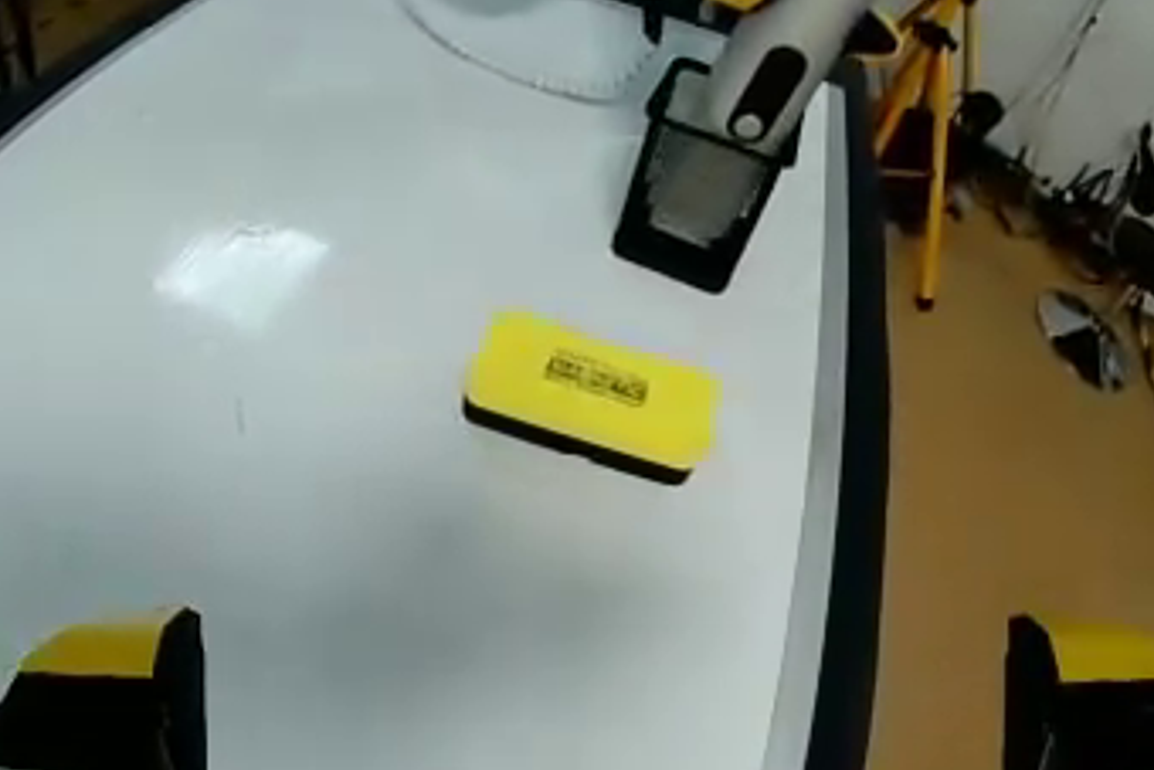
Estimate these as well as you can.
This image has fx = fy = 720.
| nearest to cam (the small black box-shaped holder|the yellow rectangular block eraser) | The yellow rectangular block eraser |
| the yellow rectangular block eraser overall length | 11 centimeters |
